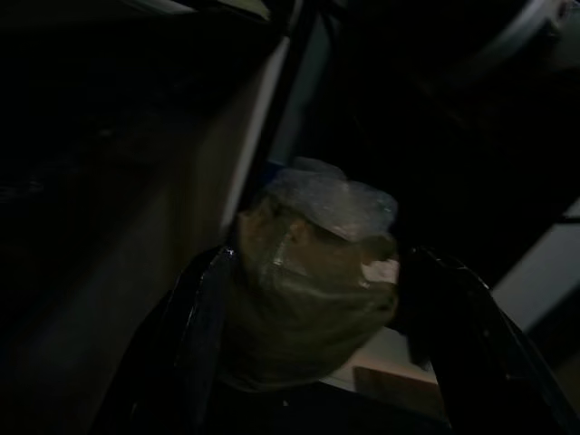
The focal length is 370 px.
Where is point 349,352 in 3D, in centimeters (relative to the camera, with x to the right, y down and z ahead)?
(13.3, 34.7, 90.7)

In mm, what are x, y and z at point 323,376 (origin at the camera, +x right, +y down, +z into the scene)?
(70, 414, 926)

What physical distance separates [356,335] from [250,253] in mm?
320

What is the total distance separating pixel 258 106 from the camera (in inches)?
33.23

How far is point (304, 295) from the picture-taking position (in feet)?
2.663

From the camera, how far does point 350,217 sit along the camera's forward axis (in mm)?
877

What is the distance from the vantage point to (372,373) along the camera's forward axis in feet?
3.392

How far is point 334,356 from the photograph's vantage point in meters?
0.889

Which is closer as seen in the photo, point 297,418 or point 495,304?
point 495,304

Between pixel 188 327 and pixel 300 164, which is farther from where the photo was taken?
pixel 300 164

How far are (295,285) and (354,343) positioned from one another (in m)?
0.223

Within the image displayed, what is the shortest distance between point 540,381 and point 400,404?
3.462ft

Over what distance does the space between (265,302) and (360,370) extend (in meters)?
0.402

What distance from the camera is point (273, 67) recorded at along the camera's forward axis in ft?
2.667

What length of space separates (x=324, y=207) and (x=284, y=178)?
14.7cm

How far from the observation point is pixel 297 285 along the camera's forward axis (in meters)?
0.815

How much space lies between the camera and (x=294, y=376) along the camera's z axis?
0.892 metres

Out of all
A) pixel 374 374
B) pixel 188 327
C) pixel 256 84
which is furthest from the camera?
pixel 374 374

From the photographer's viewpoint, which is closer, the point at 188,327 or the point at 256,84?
the point at 188,327

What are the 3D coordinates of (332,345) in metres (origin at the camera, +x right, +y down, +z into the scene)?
(0.087, 0.314, 0.866)

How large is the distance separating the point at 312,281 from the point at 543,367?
775 millimetres

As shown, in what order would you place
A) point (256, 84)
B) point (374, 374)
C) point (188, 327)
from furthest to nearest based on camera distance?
point (374, 374) > point (256, 84) > point (188, 327)

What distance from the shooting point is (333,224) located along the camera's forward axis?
870 millimetres
